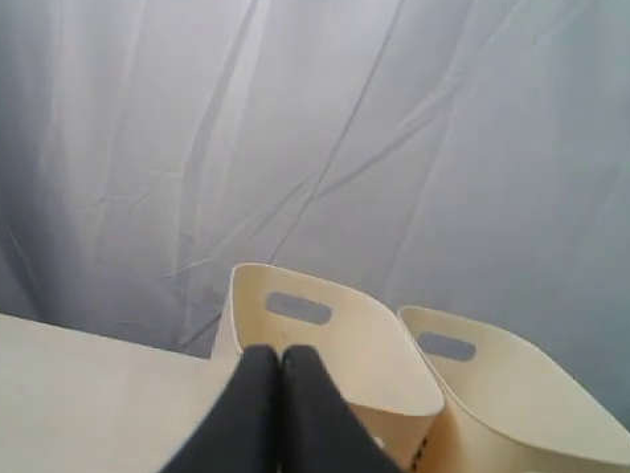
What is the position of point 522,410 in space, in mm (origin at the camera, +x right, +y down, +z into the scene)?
(218, 183, 717)

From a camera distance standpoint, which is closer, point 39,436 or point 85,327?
point 39,436

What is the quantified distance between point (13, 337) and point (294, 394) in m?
0.65

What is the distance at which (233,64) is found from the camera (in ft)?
2.62

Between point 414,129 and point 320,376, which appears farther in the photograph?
point 414,129

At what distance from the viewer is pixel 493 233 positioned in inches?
36.71

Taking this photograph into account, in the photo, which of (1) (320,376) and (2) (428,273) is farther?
(2) (428,273)

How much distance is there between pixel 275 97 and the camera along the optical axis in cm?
81.7

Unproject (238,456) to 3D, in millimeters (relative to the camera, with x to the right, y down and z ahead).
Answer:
(-9, 27, 80)

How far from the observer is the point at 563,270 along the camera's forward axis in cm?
96.8

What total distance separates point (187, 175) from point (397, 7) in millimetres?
337

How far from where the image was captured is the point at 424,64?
0.83 meters

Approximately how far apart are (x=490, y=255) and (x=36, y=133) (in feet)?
2.10

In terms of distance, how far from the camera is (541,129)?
0.89 m

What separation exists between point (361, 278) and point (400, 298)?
67 millimetres

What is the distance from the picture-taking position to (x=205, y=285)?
2.933 ft

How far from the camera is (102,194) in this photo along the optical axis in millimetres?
848

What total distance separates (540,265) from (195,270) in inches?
19.34

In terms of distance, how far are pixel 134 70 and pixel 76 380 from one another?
38.4 cm

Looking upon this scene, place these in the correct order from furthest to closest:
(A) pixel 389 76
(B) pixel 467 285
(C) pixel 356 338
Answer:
1. (B) pixel 467 285
2. (A) pixel 389 76
3. (C) pixel 356 338

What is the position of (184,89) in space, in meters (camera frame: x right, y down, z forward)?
(-0.164, -0.184, 0.805)

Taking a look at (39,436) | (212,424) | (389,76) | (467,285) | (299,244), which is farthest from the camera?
(467,285)

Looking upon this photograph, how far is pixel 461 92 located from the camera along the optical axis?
0.85m
